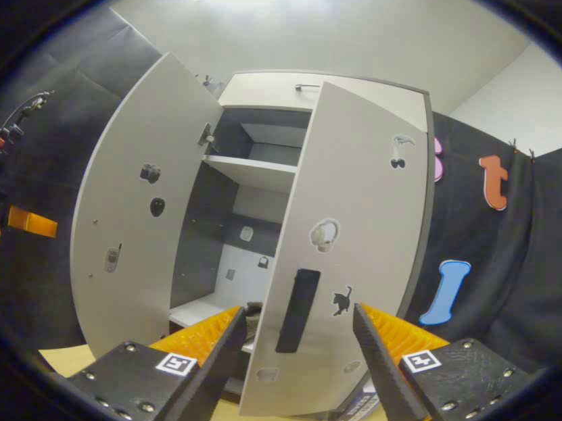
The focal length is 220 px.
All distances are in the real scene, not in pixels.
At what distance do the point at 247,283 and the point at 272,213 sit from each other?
28.7cm

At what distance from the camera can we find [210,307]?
584mm

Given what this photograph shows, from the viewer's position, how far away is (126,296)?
0.316m

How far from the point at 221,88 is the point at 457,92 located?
9.044ft

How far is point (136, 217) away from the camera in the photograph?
1.103 ft

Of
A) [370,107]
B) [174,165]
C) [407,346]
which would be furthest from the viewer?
[174,165]

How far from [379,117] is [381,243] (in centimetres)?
25.3

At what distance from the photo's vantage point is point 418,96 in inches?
16.12

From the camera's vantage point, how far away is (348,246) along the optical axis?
30.6 cm

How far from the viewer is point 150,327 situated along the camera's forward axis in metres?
0.380

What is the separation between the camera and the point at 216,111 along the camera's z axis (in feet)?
1.572

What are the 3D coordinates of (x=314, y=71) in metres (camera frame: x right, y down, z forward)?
(0.083, -0.430, 0.474)

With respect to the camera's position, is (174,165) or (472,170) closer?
(174,165)

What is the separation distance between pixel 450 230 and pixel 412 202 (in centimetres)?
46.3

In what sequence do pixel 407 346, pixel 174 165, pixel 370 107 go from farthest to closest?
pixel 174 165
pixel 370 107
pixel 407 346

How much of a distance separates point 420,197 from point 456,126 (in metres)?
0.726

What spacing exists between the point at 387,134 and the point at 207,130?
39.5 cm

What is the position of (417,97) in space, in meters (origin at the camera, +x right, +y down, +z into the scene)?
(0.342, -0.337, 0.409)

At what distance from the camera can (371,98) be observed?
42.6 cm

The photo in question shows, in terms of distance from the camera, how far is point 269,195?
75.8cm

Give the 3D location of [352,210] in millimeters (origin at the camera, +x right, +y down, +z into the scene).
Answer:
(104, 0, 308)

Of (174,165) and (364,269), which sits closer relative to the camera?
(364,269)
